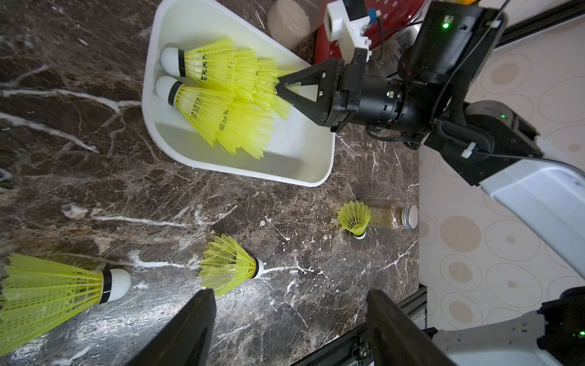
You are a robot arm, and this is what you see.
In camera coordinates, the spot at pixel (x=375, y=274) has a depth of 50.8 centimetres.
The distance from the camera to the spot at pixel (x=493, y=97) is 62.0 centimetres.
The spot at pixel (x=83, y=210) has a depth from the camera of 19.2 centimetres.
